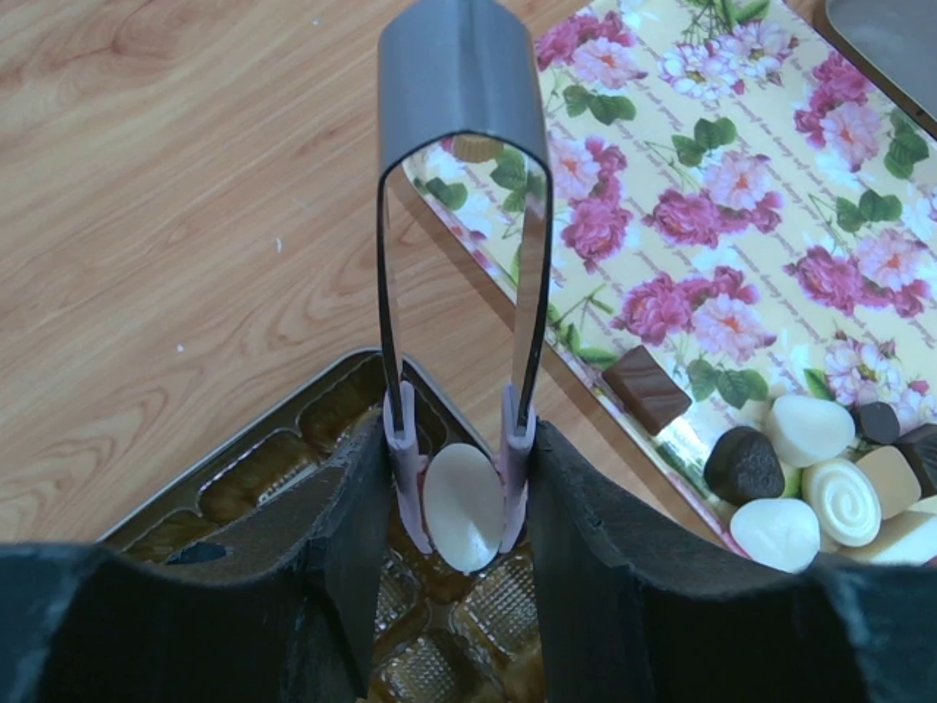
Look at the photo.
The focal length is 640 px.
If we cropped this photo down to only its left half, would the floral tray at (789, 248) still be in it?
No.
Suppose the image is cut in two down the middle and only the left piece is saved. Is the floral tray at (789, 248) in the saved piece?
No.
